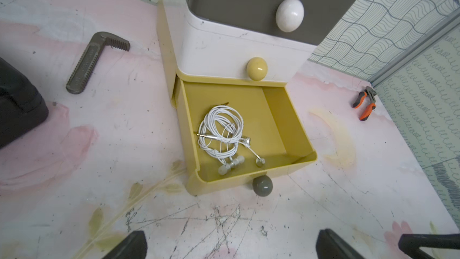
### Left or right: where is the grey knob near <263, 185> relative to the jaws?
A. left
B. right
B. right

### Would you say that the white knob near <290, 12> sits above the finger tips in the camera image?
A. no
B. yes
B. yes

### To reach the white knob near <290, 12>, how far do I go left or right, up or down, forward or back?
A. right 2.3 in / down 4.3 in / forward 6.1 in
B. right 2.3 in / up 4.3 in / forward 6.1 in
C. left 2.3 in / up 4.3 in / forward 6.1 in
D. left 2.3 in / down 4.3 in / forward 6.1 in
B. right 2.3 in / up 4.3 in / forward 6.1 in

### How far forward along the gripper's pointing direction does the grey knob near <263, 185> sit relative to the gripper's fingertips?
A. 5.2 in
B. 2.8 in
A. 5.2 in

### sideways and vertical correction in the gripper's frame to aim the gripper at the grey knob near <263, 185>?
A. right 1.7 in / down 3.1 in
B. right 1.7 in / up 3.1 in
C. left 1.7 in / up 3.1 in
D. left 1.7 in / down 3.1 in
A. right 1.7 in / down 3.1 in

